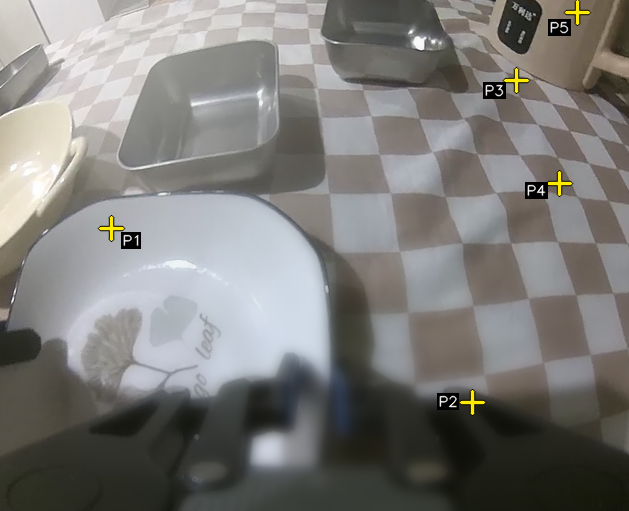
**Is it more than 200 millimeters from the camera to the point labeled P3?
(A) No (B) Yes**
B

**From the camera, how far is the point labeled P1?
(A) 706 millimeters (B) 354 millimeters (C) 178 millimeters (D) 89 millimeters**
C

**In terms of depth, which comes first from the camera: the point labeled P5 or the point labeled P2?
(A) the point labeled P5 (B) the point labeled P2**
B

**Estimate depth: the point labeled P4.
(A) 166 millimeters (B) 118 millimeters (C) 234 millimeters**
C

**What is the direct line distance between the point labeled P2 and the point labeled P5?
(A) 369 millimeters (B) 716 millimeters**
A

